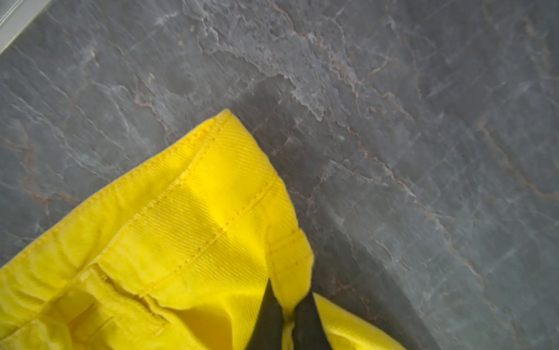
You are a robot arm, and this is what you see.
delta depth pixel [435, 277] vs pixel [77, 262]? Around 2.2 cm, I think.
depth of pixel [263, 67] Approximately 9.7 cm.
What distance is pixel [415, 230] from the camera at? I'd say 11.8 cm.
